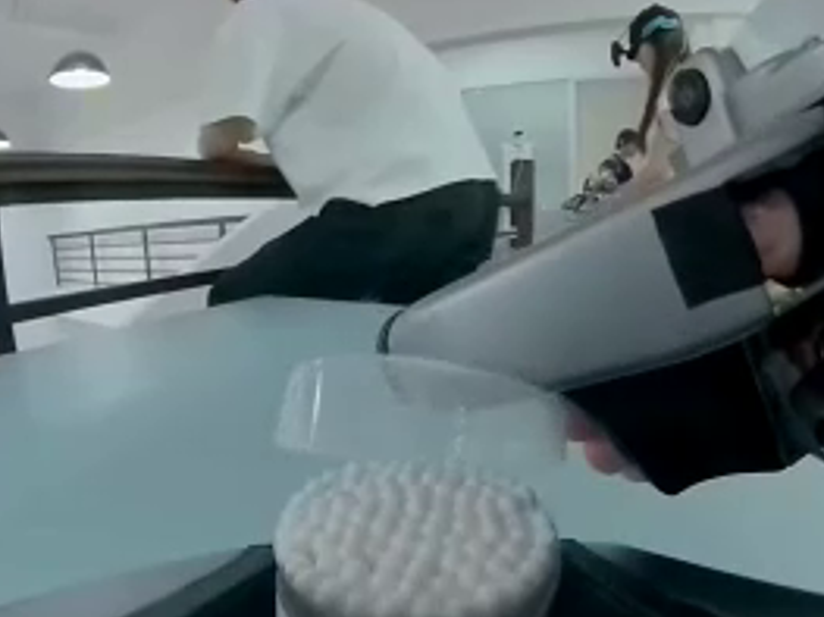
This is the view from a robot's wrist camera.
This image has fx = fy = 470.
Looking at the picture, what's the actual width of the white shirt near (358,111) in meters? approximately 0.4 m
